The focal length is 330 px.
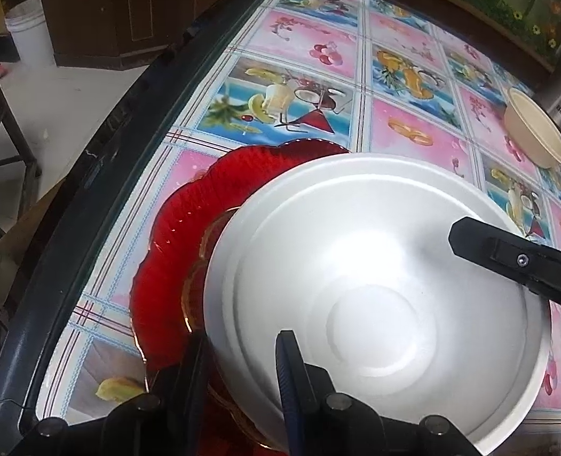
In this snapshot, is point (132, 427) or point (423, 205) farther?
point (423, 205)

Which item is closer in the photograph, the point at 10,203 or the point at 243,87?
the point at 243,87

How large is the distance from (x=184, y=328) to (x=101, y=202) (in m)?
0.119

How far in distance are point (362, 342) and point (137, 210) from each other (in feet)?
0.514

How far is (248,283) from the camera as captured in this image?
0.428 feet

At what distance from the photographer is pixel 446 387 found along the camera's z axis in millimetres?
132

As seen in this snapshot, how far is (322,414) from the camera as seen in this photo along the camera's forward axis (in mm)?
71

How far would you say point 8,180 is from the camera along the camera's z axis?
2.911 feet

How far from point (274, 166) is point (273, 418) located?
132 millimetres

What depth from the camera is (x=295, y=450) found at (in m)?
0.068

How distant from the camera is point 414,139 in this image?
0.304 m

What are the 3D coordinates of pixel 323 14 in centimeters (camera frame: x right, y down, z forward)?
(7.3, -31.8, 41.4)

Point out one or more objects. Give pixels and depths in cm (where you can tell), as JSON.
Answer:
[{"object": "beige bowl", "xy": [537, 132]}, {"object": "large white bowl", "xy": [374, 299], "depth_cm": 15.8}, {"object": "red scalloped plate", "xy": [177, 234], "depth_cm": 14.8}]

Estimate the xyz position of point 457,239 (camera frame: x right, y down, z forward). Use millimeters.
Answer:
(83, 4, 137)

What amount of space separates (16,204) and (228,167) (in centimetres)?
110.8

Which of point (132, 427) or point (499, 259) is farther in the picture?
point (499, 259)

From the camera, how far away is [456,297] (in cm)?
15.2

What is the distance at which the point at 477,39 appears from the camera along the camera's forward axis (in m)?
1.015
